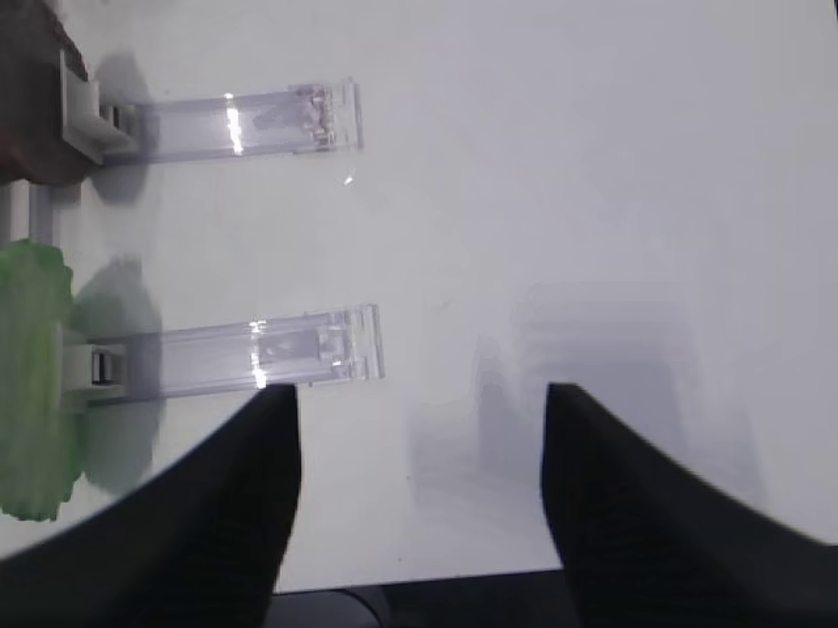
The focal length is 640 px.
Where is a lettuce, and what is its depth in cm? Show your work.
Position in the image: (29, 380)
Endpoints: (41, 244), (41, 521)
Span in the image = 521 - 244 = 277 px
Physical span ≈ 11.7 cm
Distance from the camera = focal length * physical span / span in the image = 640 * 11.7 / 277 = 27.0 cm
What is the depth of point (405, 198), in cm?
34.4
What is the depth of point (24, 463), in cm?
25.1
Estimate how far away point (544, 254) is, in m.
0.337
